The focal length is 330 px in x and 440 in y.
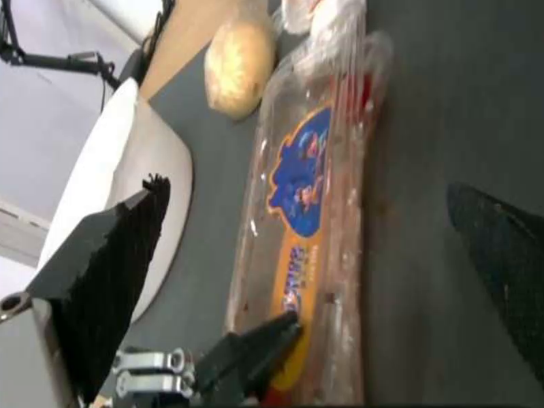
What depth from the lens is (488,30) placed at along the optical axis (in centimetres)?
18.9

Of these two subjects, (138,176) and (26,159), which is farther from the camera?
(26,159)

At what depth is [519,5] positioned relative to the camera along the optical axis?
0.593ft

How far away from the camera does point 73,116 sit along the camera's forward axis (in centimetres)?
102.0

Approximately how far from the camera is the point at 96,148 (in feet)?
1.53

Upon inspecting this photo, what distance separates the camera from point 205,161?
41.0 cm

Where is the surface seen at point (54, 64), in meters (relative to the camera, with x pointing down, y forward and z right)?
(-0.244, 0.772, -0.507)

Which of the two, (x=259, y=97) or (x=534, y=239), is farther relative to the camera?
(x=259, y=97)

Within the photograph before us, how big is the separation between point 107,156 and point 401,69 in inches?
15.88

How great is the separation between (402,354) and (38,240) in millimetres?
1041

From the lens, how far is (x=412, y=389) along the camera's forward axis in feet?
0.53

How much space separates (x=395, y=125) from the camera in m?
0.21

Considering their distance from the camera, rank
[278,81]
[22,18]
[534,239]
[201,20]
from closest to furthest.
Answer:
[534,239]
[278,81]
[201,20]
[22,18]

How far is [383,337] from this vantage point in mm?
179

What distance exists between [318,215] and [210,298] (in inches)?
6.59

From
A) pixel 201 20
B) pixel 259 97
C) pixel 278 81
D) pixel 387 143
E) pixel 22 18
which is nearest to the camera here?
pixel 387 143

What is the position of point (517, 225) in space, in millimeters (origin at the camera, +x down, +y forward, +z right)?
(4, 87, 66)

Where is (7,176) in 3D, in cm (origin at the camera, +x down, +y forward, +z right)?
(-5.7, 90.2, -70.9)

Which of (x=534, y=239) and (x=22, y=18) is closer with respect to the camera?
(x=534, y=239)

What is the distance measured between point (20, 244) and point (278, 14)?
2.947 ft

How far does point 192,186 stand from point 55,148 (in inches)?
31.47

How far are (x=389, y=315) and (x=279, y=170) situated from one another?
0.10 m

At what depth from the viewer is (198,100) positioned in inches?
18.96
